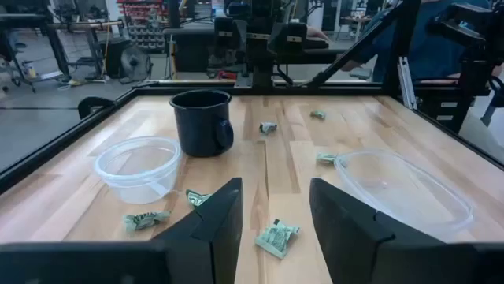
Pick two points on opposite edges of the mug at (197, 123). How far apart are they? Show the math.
Real size ~ 8.2 cm
Opposite edges: (176, 125), (229, 121)
Apparent size = sqrt((229 - 176)**2 + (125 - 121)**2) = 53 px
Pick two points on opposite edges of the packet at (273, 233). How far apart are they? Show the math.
Real size ~ 2.6 cm
Opposite edges: (264, 228), (288, 242)
Apparent size = sqrt((288 - 264)**2 + (242 - 228)**2) = 28 px
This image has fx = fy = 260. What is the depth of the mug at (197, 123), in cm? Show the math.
Depth = focal length * real size / apparent size = 260 * 8.2 / 53 = 40.2 cm
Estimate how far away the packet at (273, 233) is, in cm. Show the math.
Depth = focal length * real size / apparent size = 260 * 2.6 / 28 = 24.1 cm
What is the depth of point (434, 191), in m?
0.32
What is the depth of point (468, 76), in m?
0.71
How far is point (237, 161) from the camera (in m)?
0.39
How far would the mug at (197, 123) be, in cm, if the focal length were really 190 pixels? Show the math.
Depth = focal length * real size / apparent size = 190 * 8.2 / 53 = 29.4 cm
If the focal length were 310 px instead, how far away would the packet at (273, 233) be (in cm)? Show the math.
Depth = focal length * real size / apparent size = 310 * 2.6 / 28 = 28.8 cm
